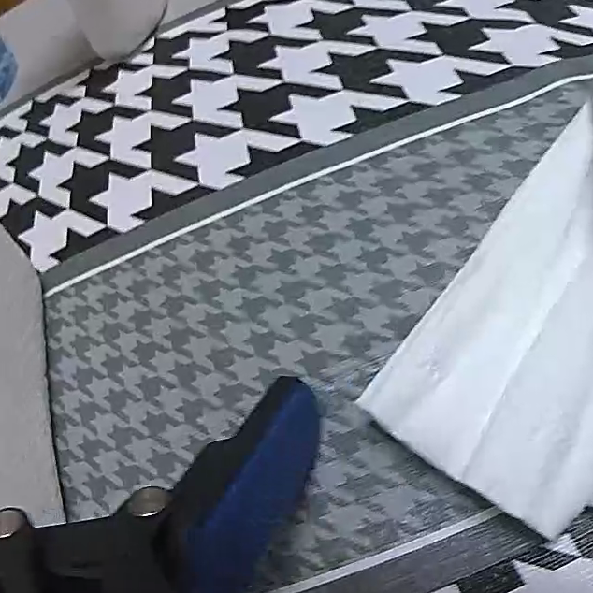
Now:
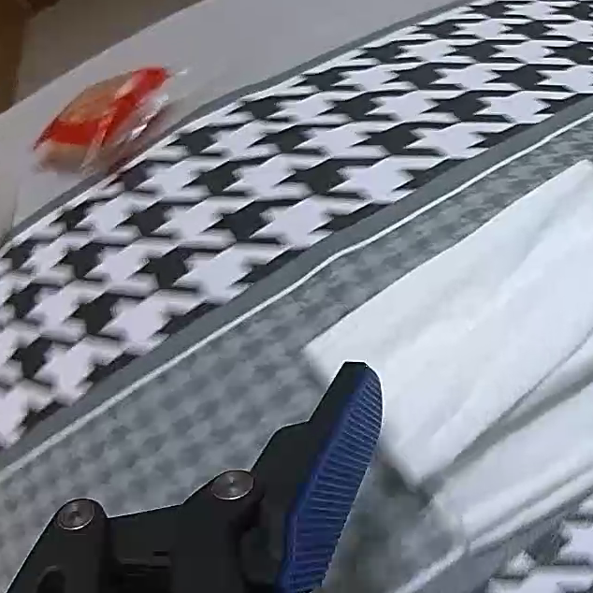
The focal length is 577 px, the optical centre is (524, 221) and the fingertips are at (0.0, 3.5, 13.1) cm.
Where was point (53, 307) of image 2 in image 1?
[204, 98]
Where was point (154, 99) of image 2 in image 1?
out of view
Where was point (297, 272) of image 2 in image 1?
[519, 90]
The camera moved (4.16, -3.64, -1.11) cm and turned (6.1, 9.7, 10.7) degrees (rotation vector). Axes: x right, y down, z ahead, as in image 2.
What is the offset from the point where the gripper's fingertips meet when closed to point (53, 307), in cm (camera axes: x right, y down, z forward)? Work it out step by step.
Match in image 1: (204, 98)
Lens distortion: too large to triangulate
Estimated depth ≈ 17.3 cm
Right of the camera ≈ -19.0 cm
Down from the camera ≈ 3.5 cm
From the fingertips = (right, down, depth) - fingertips = (-19.0, 3.5, 17.3) - (0.0, 3.5, 13.1) = (-19.0, 0.0, 4.2) cm
Would closing now pinch that exact spot? no
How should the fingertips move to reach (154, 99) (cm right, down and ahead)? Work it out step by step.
Match in image 1: out of view, so can't triangulate
Estimated depth ≈ 23.9 cm
Right of the camera ≈ -18.4 cm
Down from the camera ≈ -6.0 cm
From the fingertips = (right, down, depth) - fingertips = (-18.4, -6.0, 23.9) - (0.0, 3.5, 13.1) = (-18.4, -9.5, 10.8) cm
Would closing now pinch that exact spot? no
